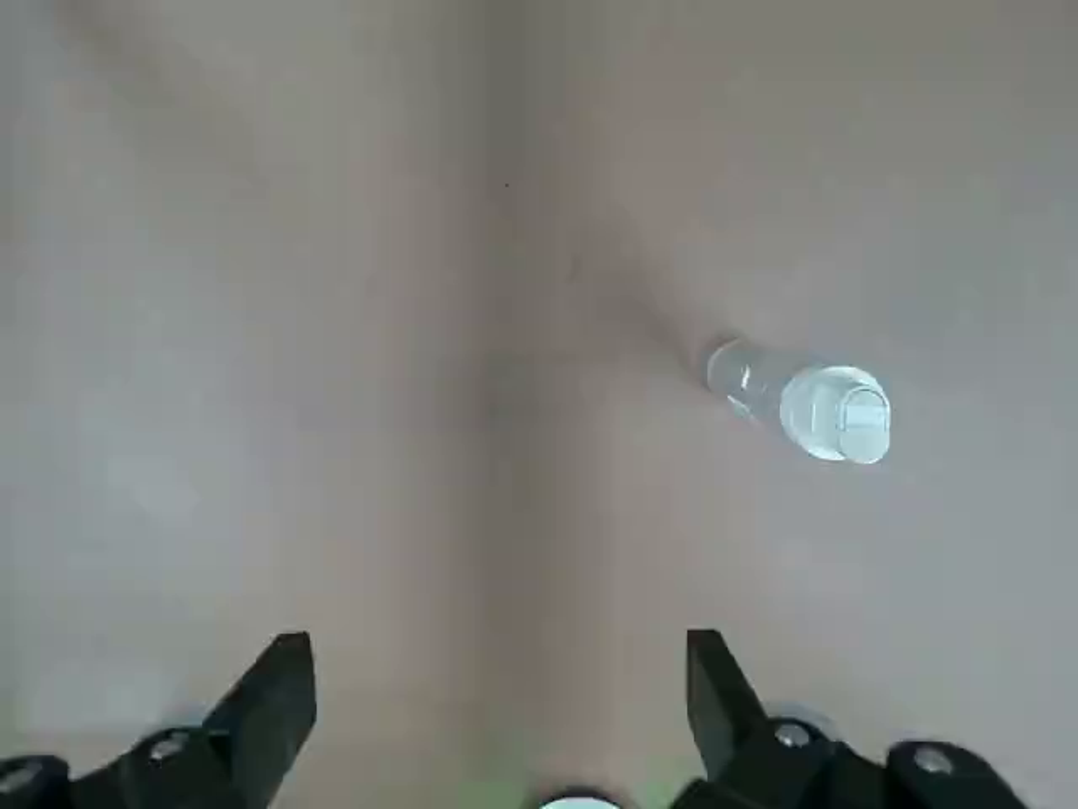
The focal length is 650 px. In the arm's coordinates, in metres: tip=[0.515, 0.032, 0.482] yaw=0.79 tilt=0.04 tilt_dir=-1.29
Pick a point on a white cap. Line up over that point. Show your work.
White cap: at (836, 408)
Going straight down, the gripper lands at: (543, 389)
Error right in the picture ≈ 0.178 m
Error up in the picture ≈ 0.018 m (measured parallel to the ground, though from here the point appears below the landing spot)
Picture right, in the arm's axes = (cos(yaw), sin(yaw)) = (cos(0.79), sin(0.79)) = (0.704, 0.710)
Picture up, in the arm's axes = (-sin(yaw), cos(yaw)) = (-0.710, 0.704)
Move = error right * picture right + error up * picture up = 0.178 * (0.704, 0.710) + 0.018 * (-0.710, 0.704) = (0.113, 0.139) m
New position = tip + move = (0.515, 0.032) + (0.113, 0.139) = (0.628, 0.171) m
Distance to move = sqrt(0.113^2 + 0.139^2) = 0.179 m
Lined up to begin with (within 0.02 m)? 0.179 >= 0.02, so no
